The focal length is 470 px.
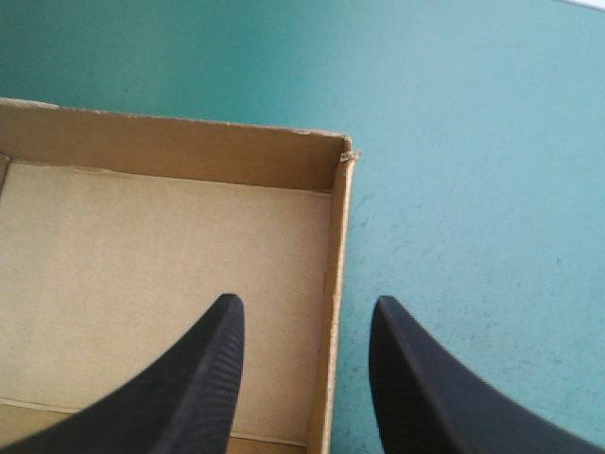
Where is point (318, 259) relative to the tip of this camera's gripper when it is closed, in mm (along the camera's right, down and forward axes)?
(11, 9, 230)

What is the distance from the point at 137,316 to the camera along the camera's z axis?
0.349 m

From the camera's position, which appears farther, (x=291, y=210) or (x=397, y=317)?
(x=291, y=210)

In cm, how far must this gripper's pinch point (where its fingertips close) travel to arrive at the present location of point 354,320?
22.7

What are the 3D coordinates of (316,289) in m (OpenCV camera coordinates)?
(0.011, 0.063, 0.347)

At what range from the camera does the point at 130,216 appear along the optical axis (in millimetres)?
370

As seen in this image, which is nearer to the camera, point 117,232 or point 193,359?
point 193,359

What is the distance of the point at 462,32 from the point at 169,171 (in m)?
0.267

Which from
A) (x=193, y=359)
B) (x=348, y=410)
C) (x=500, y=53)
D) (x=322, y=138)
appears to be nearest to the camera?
(x=193, y=359)

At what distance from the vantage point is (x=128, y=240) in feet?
1.198

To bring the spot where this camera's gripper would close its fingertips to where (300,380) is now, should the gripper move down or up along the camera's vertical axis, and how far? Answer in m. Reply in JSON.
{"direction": "down", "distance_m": 0.092}

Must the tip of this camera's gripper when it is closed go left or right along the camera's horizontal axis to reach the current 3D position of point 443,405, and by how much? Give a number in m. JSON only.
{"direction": "right", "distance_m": 0.021}

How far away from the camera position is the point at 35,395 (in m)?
0.338

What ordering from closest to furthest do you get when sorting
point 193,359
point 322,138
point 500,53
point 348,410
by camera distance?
point 193,359, point 322,138, point 348,410, point 500,53

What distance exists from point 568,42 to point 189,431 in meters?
0.427

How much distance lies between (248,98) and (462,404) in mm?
346

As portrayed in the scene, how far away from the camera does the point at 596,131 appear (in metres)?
0.365

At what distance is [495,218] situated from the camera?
35.3cm

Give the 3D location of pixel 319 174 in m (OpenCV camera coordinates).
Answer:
(0.013, -0.022, 0.334)

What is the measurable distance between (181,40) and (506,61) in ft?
0.899

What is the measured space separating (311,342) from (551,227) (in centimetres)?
19.7

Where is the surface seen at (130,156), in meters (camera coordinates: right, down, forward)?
(-0.125, -0.036, 0.344)

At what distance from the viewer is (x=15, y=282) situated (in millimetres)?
361

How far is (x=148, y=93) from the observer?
0.399 meters

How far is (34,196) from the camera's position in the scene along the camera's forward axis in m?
0.377

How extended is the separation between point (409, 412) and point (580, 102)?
0.370 m

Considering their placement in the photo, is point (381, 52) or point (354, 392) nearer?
point (354, 392)
